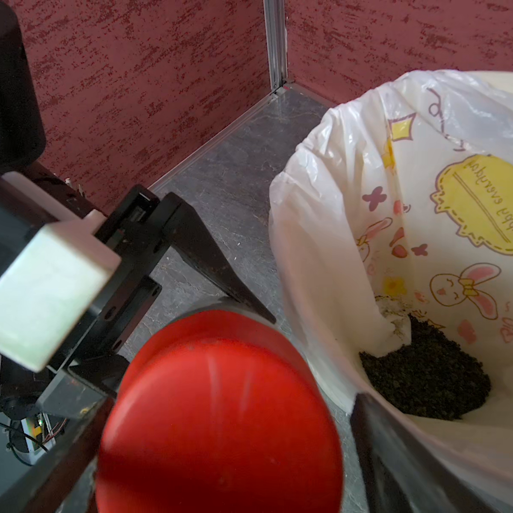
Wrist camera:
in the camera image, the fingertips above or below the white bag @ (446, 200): below
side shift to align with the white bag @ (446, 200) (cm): 19 to the right
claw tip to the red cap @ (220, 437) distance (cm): 2
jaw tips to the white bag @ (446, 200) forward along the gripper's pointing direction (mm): 192
